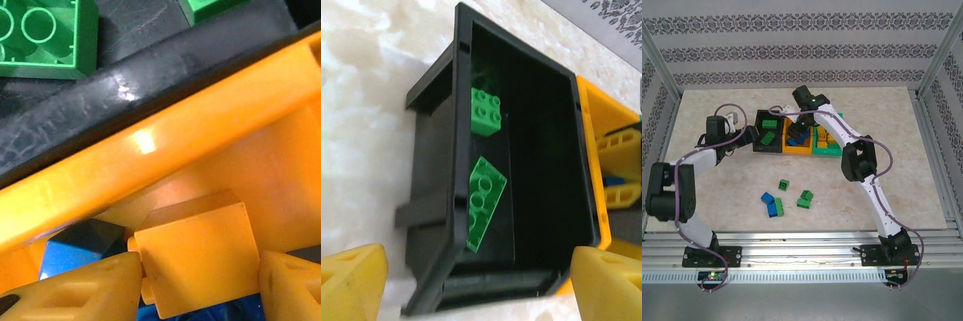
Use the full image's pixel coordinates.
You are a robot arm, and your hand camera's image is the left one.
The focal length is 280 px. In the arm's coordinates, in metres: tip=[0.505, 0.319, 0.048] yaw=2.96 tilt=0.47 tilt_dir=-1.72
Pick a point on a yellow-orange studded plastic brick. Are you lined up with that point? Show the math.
Yellow-orange studded plastic brick: pixel (196, 246)
Spot straight below the gripper: (200, 265)
Gap right in the picture ≈ -0.002 m
Gap up in the picture ≈ 0.006 m
Picture right, in the arm's axes = (cos(yaw), sin(yaw)) = (cos(2.96), sin(2.96)) = (-0.984, 0.181)
Picture up, in the arm's axes = (-sin(yaw), cos(yaw)) = (-0.181, -0.984)
Move = gap right × picture right + gap up × picture up = -0.002 × (-0.984, 0.181) + 0.006 × (-0.181, -0.984) = (0.001, -0.006) m
New position = tip + move = (0.505, 0.319) + (0.001, -0.006) = (0.506, 0.313) m
Distance to move = √(0.001² + (-0.006)²) = 0.006 m
Lined up (within 0.02 m)? 0.006 < 0.02, so yes
